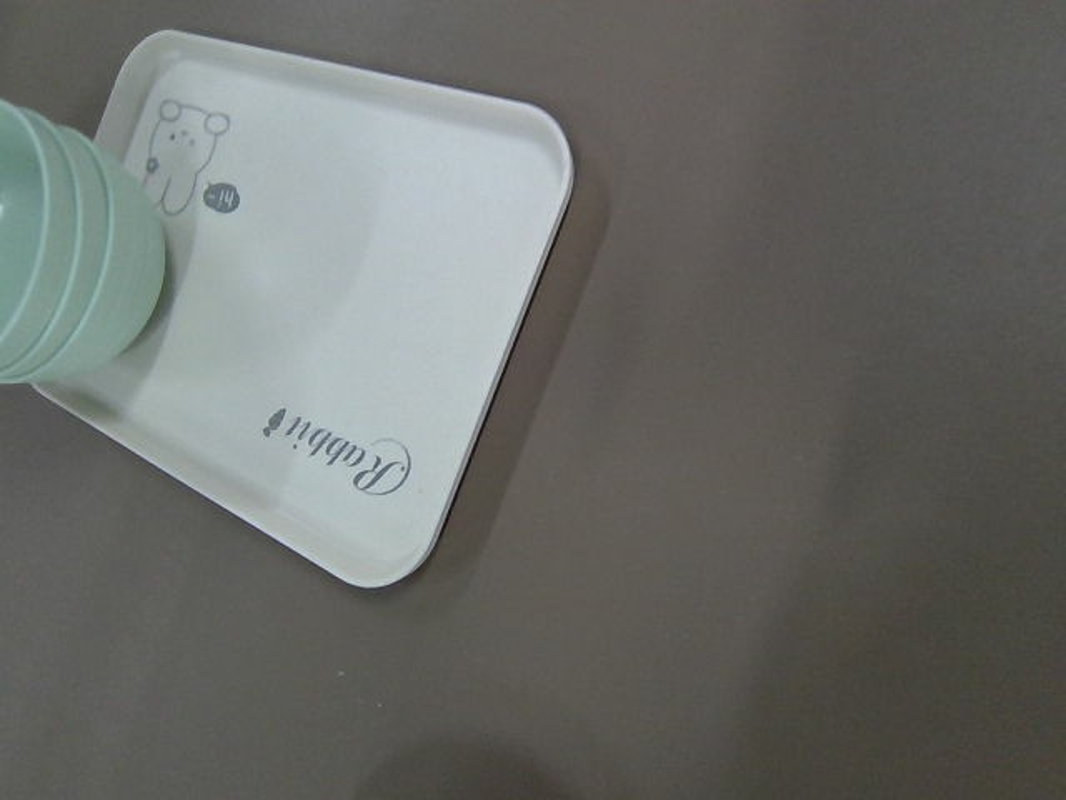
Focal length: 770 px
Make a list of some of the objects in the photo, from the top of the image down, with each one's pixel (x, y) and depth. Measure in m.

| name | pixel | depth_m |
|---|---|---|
| light green bowl | [30, 244] | 0.412 |
| white tray | [357, 255] | 0.370 |
| light green bowl | [90, 255] | 0.351 |
| light green bowl | [125, 295] | 0.377 |

